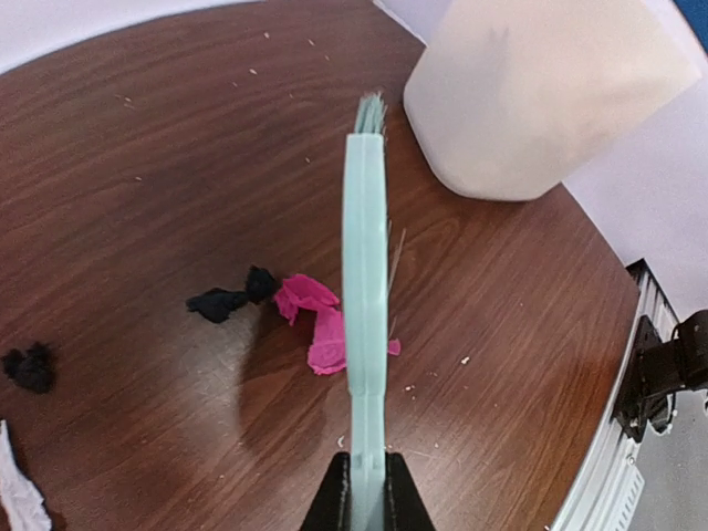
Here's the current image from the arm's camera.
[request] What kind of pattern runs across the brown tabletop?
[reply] wood grain
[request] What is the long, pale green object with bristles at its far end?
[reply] a brush
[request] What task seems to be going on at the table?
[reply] cleaning up scraps and crumbs
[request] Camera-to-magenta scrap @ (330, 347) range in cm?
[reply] 25.0
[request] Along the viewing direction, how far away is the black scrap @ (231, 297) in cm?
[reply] 23.4
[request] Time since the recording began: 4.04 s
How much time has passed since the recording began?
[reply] 4.04 s
